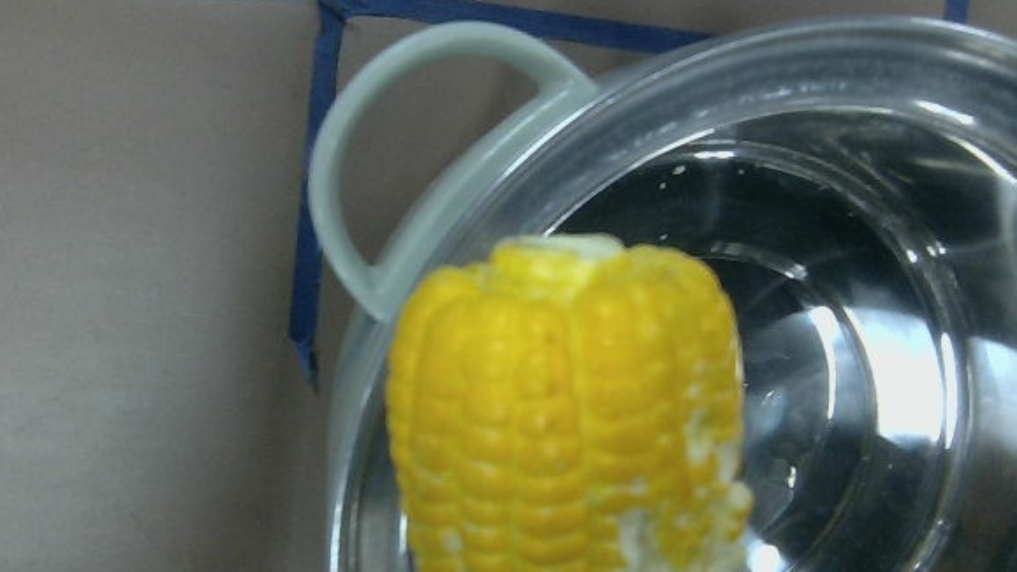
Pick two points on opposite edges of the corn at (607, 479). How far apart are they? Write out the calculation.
Real span ≈ 4.9 cm
Edge pixels: (403, 497), (736, 469)
Span in the image = √((736 - 403)² + (497 - 469)²) = 334 px
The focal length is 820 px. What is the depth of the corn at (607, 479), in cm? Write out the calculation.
Depth = focal length × real span / span in the image = 820 × 4.9 / 334 = 12.0 cm
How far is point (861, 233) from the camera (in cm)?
27.2
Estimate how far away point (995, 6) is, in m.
0.327
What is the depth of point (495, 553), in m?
0.118
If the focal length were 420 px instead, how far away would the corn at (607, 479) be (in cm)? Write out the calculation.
Depth = focal length × real span / span in the image = 420 × 4.9 / 334 = 6.2 cm
